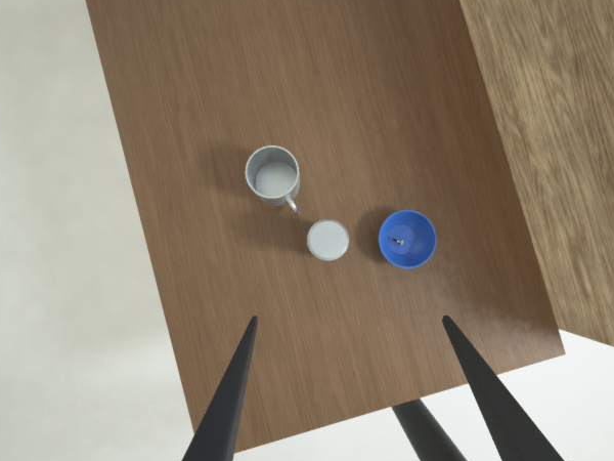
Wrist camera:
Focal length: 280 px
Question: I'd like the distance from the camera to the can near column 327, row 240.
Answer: 43.0 cm

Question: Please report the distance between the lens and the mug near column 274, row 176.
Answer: 55.5 cm

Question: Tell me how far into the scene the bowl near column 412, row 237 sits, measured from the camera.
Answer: 55.0 cm

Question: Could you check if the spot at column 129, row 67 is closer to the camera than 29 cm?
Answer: nope

